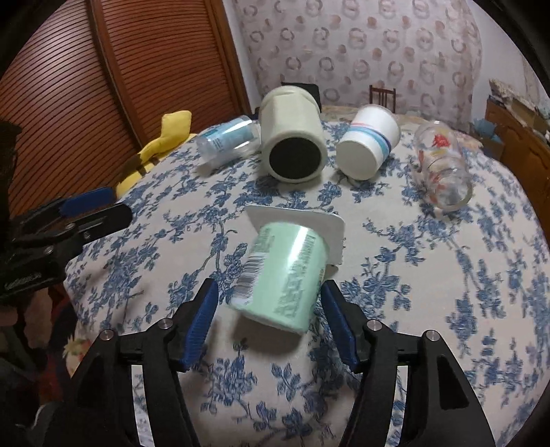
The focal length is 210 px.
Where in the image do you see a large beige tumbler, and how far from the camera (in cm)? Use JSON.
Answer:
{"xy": [292, 138], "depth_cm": 18.7}

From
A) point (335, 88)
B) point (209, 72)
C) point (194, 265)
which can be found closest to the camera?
point (194, 265)

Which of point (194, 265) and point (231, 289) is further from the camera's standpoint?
point (194, 265)

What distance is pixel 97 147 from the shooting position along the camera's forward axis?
55.7cm

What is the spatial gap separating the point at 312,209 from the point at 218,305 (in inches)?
4.79

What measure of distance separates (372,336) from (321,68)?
6.856ft

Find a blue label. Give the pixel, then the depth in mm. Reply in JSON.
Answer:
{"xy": [229, 139], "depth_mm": 264}

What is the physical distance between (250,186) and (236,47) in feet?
7.434

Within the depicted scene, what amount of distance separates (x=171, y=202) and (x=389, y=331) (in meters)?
0.273

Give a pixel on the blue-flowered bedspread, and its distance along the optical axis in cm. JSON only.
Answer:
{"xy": [413, 292], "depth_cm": 12.3}

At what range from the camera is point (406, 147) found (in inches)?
9.92

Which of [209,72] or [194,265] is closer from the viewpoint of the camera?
[194,265]

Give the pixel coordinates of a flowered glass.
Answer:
(443, 169)

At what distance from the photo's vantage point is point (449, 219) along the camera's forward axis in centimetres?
15.5

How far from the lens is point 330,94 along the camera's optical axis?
1631mm

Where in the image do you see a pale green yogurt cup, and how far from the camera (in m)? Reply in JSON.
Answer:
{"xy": [287, 272], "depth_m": 0.106}

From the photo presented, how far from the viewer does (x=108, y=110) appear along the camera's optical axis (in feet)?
1.791

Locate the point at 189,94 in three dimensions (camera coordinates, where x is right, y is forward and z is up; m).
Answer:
(-0.393, 0.844, 0.665)

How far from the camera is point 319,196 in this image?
0.691ft

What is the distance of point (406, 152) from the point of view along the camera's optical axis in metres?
0.242

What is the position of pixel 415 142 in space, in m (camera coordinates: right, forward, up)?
(0.183, 0.202, 0.107)

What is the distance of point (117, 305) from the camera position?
161 mm
